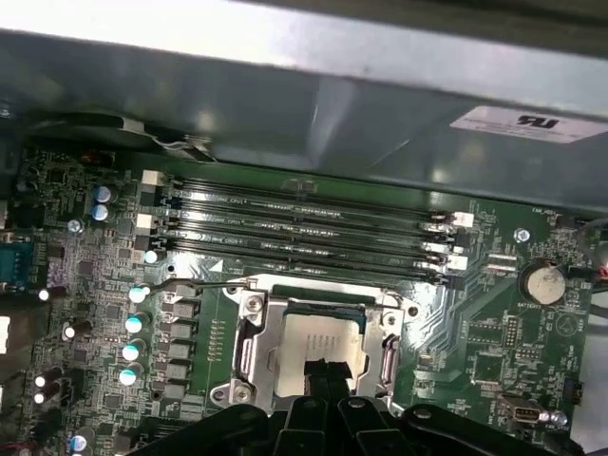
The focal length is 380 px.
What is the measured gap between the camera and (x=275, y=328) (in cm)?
18.9

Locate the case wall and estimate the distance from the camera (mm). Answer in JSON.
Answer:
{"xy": [313, 114], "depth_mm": 109}

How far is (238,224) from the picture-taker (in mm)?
193

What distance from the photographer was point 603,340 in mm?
218

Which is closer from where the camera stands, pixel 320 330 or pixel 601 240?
pixel 320 330

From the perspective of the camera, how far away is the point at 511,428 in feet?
0.662

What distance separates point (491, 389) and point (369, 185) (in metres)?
0.129

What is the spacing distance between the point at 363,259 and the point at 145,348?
12.2 centimetres

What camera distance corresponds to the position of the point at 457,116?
85mm

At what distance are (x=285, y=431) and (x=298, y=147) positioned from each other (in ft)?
0.347

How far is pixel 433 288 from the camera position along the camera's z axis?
198mm

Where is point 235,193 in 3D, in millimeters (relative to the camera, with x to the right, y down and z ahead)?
(-35, -20, 192)

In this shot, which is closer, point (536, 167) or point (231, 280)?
point (536, 167)

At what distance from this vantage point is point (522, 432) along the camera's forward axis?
0.649 feet

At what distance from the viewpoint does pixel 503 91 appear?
0.145 feet

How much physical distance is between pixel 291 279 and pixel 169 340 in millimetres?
70

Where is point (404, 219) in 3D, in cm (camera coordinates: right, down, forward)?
(5.2, -0.7, 19.5)
